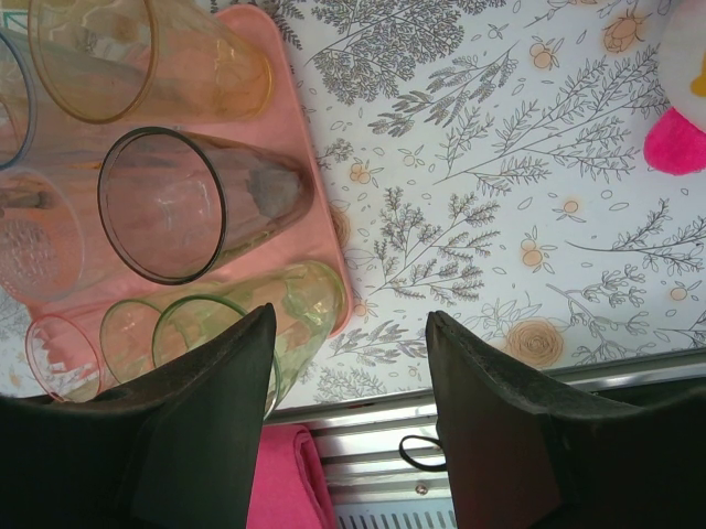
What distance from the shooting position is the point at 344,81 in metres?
0.322

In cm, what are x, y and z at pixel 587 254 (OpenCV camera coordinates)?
(16.0, -0.6, 29.6)

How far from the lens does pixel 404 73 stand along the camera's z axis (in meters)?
0.307

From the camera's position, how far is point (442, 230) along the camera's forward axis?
0.324 metres

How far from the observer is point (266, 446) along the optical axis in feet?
1.249

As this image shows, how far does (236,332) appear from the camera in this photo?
4.62 inches

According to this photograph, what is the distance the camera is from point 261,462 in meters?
0.380

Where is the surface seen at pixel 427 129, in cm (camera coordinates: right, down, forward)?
(5.2, -9.6, 31.1)

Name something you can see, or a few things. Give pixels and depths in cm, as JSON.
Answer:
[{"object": "smoky grey tumbler", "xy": [166, 204], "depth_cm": 25.5}, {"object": "amber tumbler", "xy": [100, 55], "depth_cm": 24.0}]

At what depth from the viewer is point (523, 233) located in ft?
1.005

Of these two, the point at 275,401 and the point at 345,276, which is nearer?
the point at 275,401

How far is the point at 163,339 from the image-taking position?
24.7 cm

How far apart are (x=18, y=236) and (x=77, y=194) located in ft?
0.160

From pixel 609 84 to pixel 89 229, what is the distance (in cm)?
32.7

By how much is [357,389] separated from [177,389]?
314mm

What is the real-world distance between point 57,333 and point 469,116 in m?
0.363

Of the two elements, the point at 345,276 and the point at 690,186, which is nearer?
the point at 690,186

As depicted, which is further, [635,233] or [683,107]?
[635,233]
